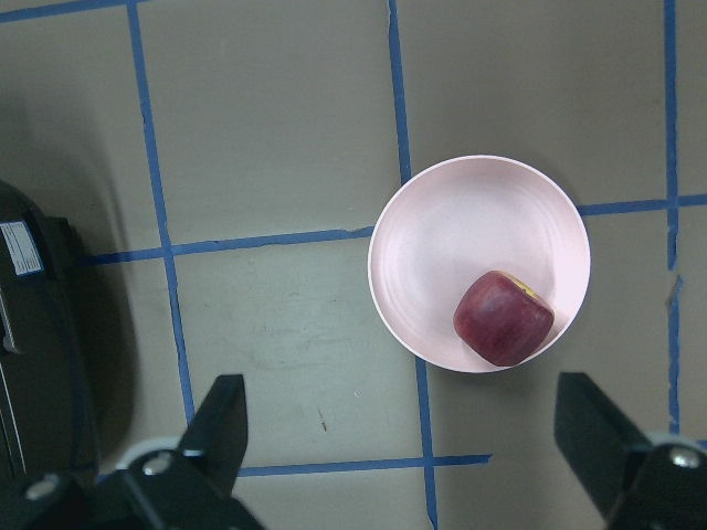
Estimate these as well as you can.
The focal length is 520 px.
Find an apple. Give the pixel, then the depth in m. (502,319), 0.41 metres
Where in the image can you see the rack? The camera can't see the rack from here.
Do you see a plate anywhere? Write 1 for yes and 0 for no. 1
